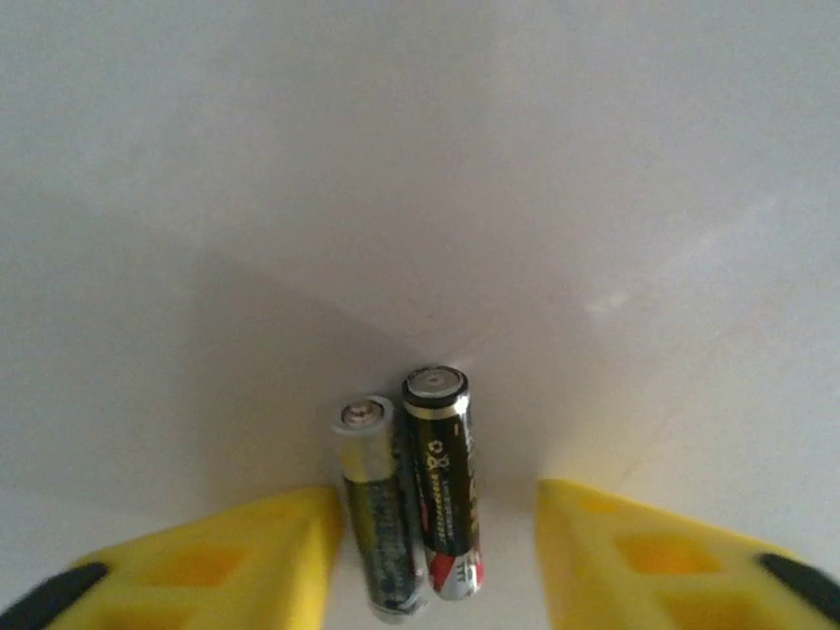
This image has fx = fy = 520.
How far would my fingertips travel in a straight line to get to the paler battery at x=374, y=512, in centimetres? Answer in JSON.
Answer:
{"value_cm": 1.5}
